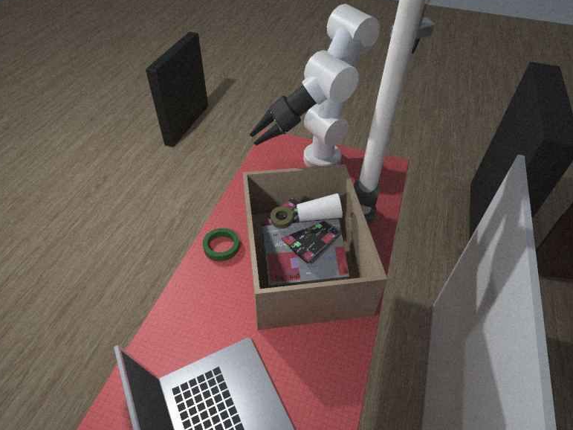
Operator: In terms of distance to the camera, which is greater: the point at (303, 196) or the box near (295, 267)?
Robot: point at (303, 196)
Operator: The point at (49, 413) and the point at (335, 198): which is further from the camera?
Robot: point at (49, 413)
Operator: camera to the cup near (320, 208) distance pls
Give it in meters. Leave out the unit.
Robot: 1.063
